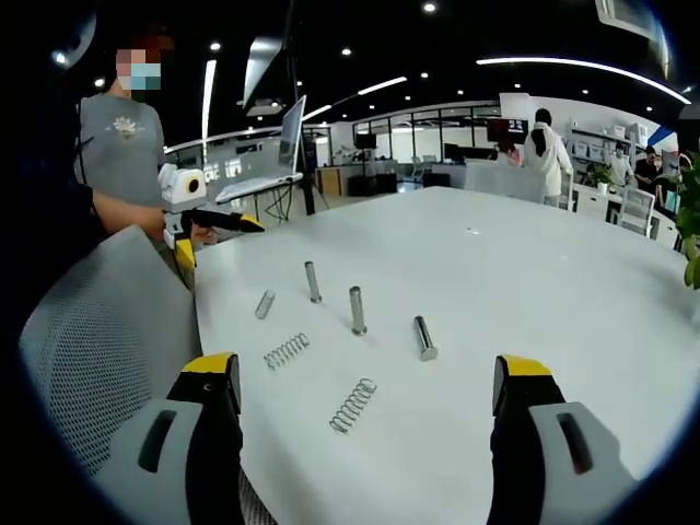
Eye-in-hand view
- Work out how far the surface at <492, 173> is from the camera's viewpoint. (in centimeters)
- 103.9 centimeters
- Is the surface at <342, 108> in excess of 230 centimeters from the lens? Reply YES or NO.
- YES
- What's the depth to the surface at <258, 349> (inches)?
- 9.0 inches
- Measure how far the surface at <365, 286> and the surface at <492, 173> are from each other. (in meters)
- 1.115 meters
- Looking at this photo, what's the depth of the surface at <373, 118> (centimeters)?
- 507.2 centimeters
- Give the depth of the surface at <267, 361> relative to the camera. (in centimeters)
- 21.4 centimeters
